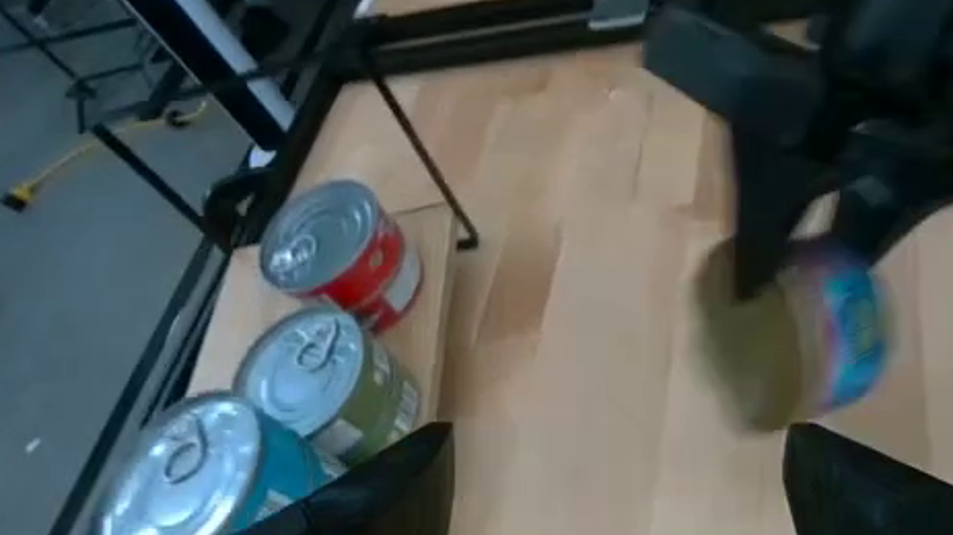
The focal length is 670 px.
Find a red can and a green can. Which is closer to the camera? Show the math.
Red can: pixel (340, 256), depth ~ 40.3 cm
Green can: pixel (322, 377), depth ~ 35.7 cm
Compare the depths: 35.7 < 40.3
Closer: green can
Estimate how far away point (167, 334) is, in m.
1.89
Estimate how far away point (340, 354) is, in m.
0.36
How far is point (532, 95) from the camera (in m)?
0.59
